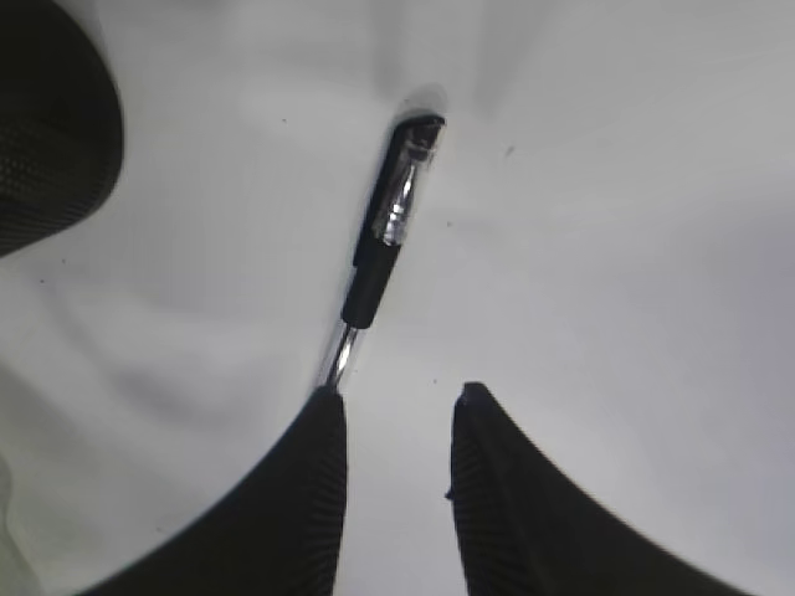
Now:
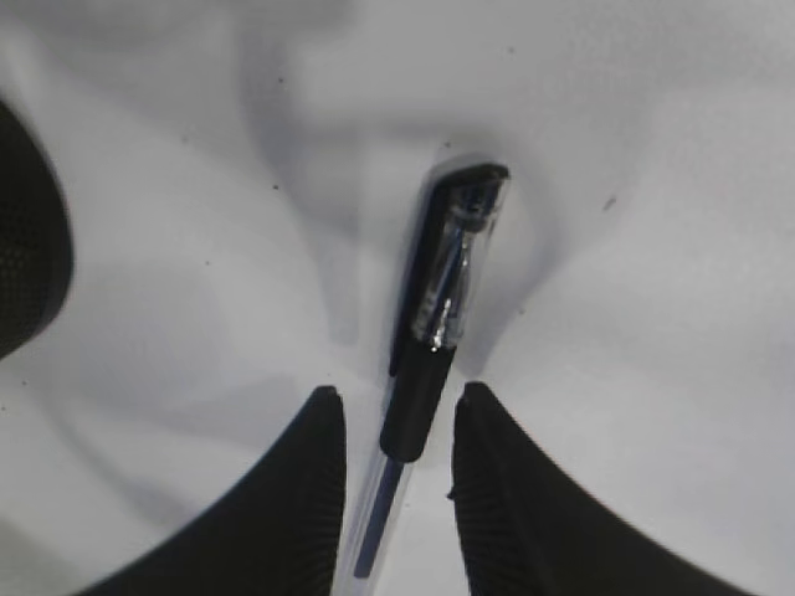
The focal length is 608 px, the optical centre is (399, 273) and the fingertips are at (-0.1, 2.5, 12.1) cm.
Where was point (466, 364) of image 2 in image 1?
[405, 262]
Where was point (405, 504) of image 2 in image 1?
[355, 369]
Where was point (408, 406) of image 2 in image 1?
[363, 287]
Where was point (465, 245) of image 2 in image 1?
[413, 169]
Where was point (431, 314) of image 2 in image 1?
[386, 219]
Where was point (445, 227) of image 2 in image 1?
[400, 156]
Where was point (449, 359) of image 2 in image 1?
[395, 252]
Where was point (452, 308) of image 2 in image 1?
[403, 214]
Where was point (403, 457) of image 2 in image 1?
[357, 325]
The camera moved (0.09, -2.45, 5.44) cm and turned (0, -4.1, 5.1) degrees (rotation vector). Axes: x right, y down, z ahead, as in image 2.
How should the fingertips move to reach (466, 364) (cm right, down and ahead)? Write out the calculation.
Same point in image 1: (405, 262)
Lens distortion: small
With the camera's turn undone = (405, 262) rotated by (0, 4.1, -5.1) degrees = (448, 260)
Shift in y = 260 - 364 = -104 px
Pixels from centre = 260 - 273 = -13 px
Depth = (focal length * move down - pixels from centre * move ahead) / shift = (608 * (-2.45) - (-13) * 5.44) / (-104) = (-1489.6 - (-70.72)) / (-104) = -1418.88 / (-104) = 13.6 cm
Right of the camera = (x - centre x) * depth / focal length = (466 - 399) * 13.6 / 608 = 1.5 cm
Down from the camera = (y - centre y) * depth / focal length = (364 - 273) * 13.6 / 608 = 2.0 cm
From the fingertips = (right, down, depth) - fingertips = (1.5, 2.0, 13.6) - (-0.1, 2.5, 12.1) = (1.6, -0.5, 1.5) cm
If I closed now, would that point be between the fingertips? no
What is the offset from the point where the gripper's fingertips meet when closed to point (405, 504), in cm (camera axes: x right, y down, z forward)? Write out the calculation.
Same point in image 1: (355, 369)
Lens distortion: small
With the camera's turn undone = (355, 369) rotated by (0, 4.1, -5.1) degrees = (407, 370)
Shift in y = 370 - 504 = -134 px
Pixels from centre = 370 - 273 = 97 px
Depth = (focal length * move down - pixels from centre * move ahead) / shift = (608 * (-2.45) - 97 * 5.44) / (-134) = (-1489.6 - 527.68) / (-134) = -2017.28 / (-134) = 15.1 cm
Right of the camera = (x - centre x) * depth / focal length = (405 - 399) * 15.1 / 608 = 0.1 cm
Down from the camera = (y - centre y) * depth / focal length = (504 - 273) * 15.1 / 608 = 5.7 cm
From the fingertips = (right, down, depth) - fingertips = (0.1, 5.7, 15.1) - (-0.1, 2.5, 12.1) = (0.2, 3.2, 3.0) cm
If I closed now, would that point be between the fingertips? no
